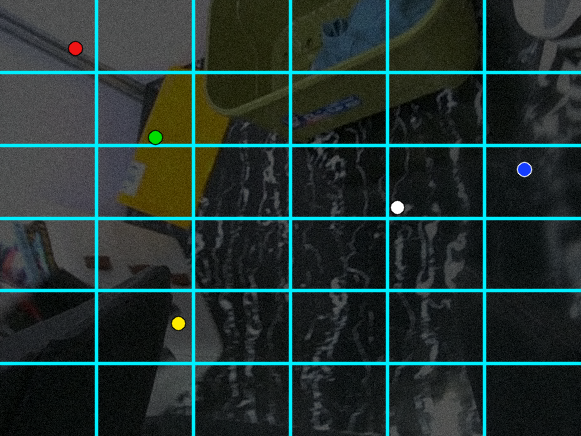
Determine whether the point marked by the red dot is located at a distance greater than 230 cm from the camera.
No
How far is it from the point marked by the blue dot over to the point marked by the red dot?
91.3 cm
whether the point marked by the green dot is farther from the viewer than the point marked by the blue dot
Yes
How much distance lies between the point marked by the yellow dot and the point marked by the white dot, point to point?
37.6 cm
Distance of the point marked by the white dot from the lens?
68.2 cm
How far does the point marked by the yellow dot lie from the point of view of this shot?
77.4 cm
